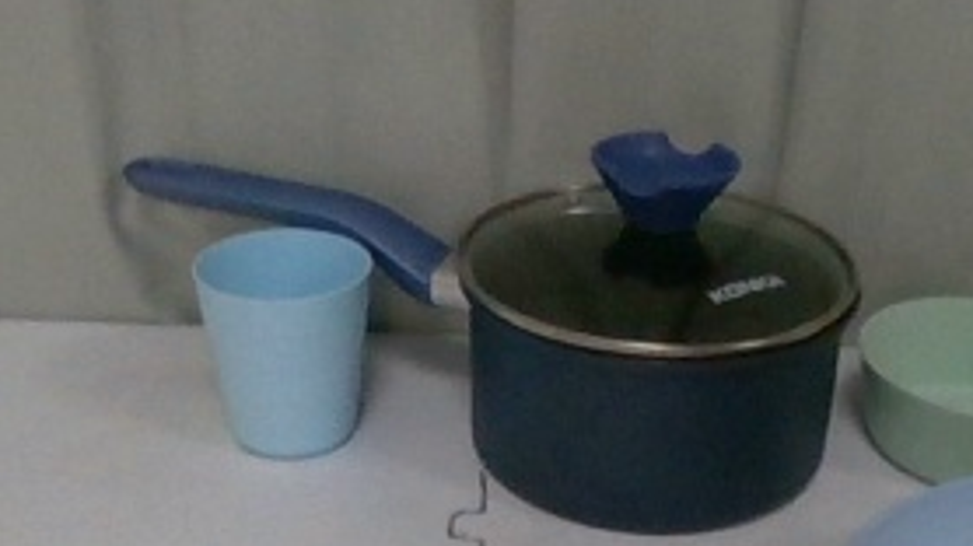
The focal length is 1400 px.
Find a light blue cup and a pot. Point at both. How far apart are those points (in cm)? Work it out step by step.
Light blue cup: at (309, 278), depth: about 63.8 cm
Pot: at (659, 313), depth: about 54.7 cm
Difference across the image: about 15.1 cm
Depth difference = 63.8 - 54.7 = 9.1 cm
Distance = sqrt(difference across the image^2 + depth difference^2) = sqrt(15.1^2 + 9.1^2) = 17.6 cm
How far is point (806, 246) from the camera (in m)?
0.60
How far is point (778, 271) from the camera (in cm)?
57.4
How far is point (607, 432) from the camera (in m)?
0.55
